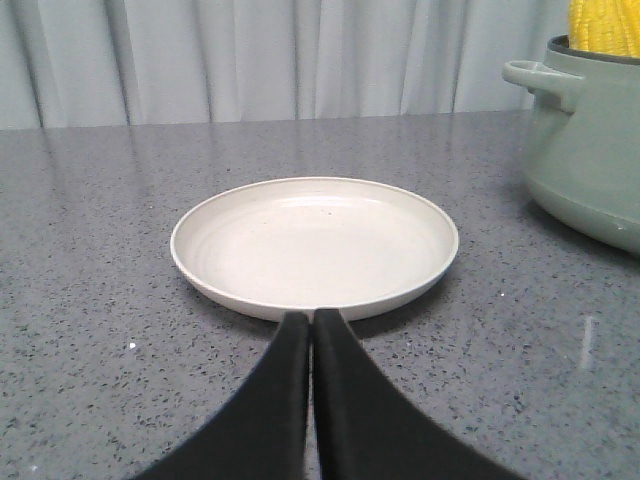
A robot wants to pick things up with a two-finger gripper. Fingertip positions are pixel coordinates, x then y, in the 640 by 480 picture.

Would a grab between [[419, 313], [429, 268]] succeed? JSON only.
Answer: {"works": false, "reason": "too_narrow"}

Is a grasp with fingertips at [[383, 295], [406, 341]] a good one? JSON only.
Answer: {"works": true}

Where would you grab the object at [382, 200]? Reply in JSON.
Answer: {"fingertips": [[389, 275], [464, 305]]}

